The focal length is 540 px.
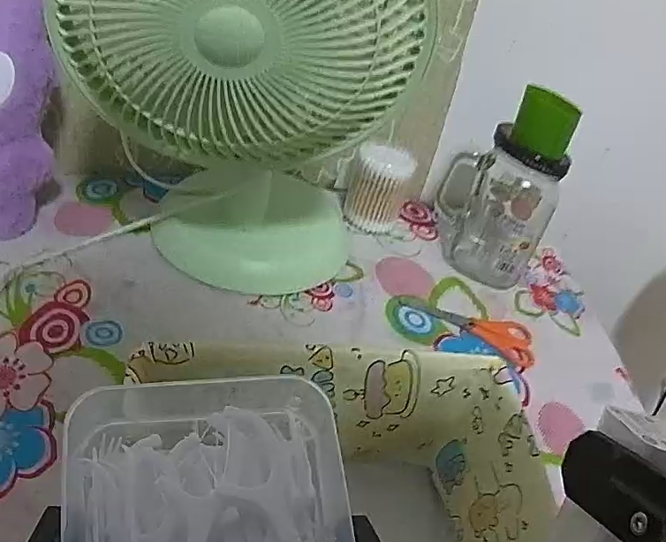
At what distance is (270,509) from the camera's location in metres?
0.100

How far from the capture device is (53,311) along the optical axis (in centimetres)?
36.1

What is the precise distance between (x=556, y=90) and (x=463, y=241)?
22.9 centimetres

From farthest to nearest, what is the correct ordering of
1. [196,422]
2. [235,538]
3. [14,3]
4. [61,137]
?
[61,137], [14,3], [196,422], [235,538]

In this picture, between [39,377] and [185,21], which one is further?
[39,377]

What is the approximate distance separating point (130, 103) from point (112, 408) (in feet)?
0.756

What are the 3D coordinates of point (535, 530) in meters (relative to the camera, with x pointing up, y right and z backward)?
(-0.114, 0.102, -0.223)

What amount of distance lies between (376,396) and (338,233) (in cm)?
23.2

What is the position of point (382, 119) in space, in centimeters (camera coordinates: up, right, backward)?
(9.3, 3.3, -32.6)

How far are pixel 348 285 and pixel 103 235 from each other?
212mm

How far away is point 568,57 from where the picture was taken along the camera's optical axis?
0.529m

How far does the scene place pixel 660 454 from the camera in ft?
0.372

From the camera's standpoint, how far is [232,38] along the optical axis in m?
0.255

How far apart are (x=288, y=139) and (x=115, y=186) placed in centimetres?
26.5

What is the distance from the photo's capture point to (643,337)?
2.873 feet

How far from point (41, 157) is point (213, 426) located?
387 mm

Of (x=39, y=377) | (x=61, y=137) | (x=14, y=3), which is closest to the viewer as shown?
(x=39, y=377)

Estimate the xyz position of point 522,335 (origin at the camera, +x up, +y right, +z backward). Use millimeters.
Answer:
(-51, 173, -471)

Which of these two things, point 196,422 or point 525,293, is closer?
point 196,422

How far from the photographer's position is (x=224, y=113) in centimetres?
29.3

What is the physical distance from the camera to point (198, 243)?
432mm

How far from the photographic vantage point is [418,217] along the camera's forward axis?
1.895 ft

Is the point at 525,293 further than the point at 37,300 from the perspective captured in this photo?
Yes
